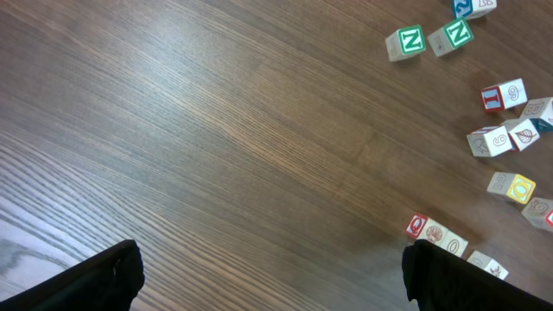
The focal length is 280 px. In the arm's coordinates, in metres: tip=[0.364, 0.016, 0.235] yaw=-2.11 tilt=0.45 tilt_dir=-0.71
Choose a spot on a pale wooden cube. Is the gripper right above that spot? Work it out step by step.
Pale wooden cube: pixel (490, 143)
Where the gripper would land: (259, 180)
Gap right in the image ≈ 0.276 m
Gap up in the image ≈ 0.047 m
Image right, in the arm's axes = (cos(yaw), sin(yaw)) = (cos(-2.11), sin(-2.11)) = (-0.513, -0.858)
Image up, in the arm's axes = (-sin(yaw), cos(yaw)) = (0.858, -0.513)
Move = gap right × image right + gap up × image up = 0.276 × (-0.513, -0.858) + 0.047 × (0.858, -0.513) = (-0.101, -0.261) m
Goal = tip + move = (0.364, 0.016) + (-0.101, -0.261) = (0.263, -0.245) m
Distance to move = √((-0.101)² + (-0.261)²) = 0.280 m
Lined up (within 0.02 m)? 0.280 ≥ 0.02, so no
